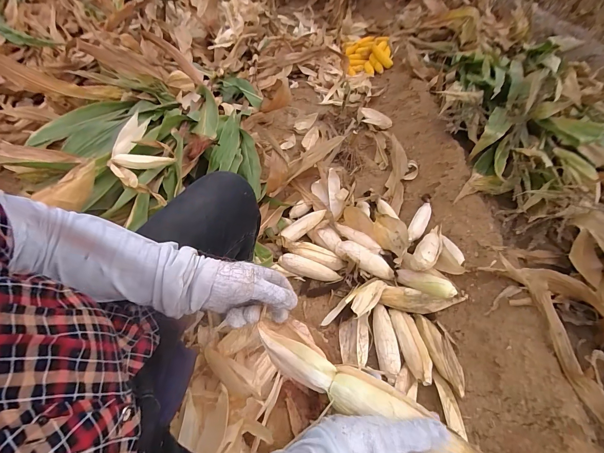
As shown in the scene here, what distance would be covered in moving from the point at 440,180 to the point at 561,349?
677 mm

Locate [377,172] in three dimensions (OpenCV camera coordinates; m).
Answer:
(0.339, -0.242, 1.342)

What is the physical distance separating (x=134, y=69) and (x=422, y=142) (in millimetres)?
1337

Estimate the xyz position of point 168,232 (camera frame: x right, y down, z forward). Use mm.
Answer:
(-222, 11, 498)

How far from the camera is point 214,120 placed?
121.5cm

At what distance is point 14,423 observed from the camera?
19.3cm

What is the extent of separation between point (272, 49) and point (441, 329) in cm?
162.8

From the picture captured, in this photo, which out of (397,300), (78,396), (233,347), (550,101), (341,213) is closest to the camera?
(78,396)

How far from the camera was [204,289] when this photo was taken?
39.0 centimetres

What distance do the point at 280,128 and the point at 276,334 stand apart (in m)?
1.29

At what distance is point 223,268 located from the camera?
403mm

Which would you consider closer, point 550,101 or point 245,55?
point 550,101

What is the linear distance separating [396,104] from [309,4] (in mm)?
1428

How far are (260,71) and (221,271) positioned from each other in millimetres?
1515

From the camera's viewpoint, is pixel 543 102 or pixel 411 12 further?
pixel 411 12

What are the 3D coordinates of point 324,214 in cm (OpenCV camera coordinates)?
(8.0, -4.1, 107.4)

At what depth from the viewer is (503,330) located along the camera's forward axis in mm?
807

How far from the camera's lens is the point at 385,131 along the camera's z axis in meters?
1.46

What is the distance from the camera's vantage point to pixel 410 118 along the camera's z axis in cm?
145.8

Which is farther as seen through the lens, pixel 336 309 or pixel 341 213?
pixel 341 213

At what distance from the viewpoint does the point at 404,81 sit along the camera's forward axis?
164.6 cm

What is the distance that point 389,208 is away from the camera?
1.15 metres

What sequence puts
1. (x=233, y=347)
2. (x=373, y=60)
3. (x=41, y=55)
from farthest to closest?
(x=373, y=60) > (x=41, y=55) > (x=233, y=347)
